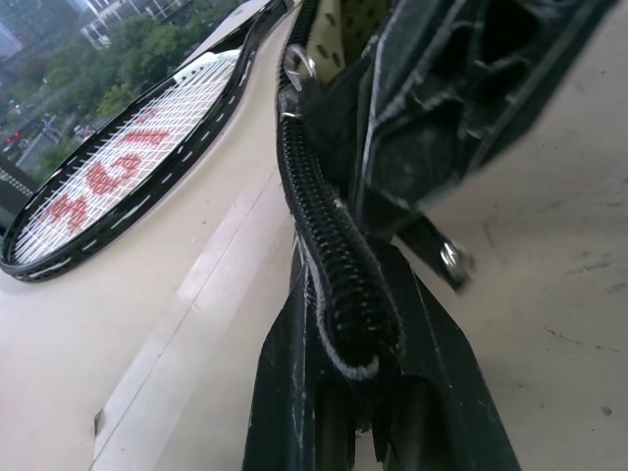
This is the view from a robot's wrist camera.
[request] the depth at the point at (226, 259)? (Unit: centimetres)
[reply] Somewhere near 23.4 cm.
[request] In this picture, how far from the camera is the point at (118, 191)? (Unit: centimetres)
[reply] The point at (118, 191) sits about 34.4 cm away.
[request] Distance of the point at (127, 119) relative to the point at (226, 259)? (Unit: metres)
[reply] Looks like 0.324 m.
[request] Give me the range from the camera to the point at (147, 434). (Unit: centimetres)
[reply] It's 17.4 cm away.
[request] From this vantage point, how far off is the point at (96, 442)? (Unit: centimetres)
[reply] Around 18.6 cm.
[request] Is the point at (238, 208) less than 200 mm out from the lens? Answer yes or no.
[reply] No
